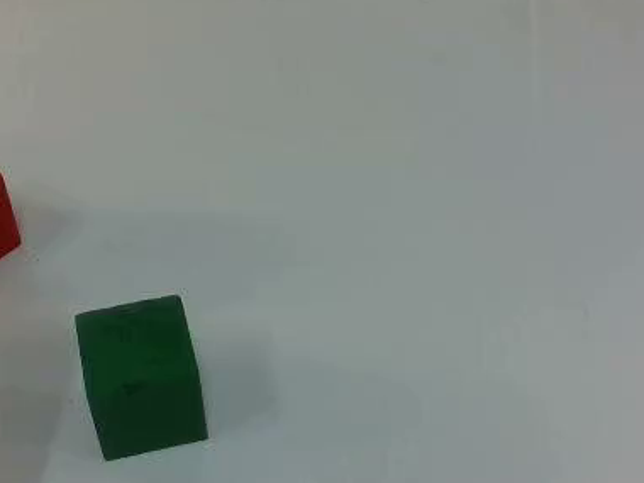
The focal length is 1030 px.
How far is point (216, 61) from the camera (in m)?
0.663
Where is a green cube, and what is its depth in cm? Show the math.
Pixel: (141, 373)
Edge pixels: (126, 304), (155, 448)
Size in pixels = sqrt((155 - 126)^2 + (448 - 304)^2) = 147 px
Actual size ≈ 6.6 cm
Depth = focal length * actual size / size in pixels = 1030 * 6.6 / 147 = 46.2 cm
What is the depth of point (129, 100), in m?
0.640
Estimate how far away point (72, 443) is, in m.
0.473
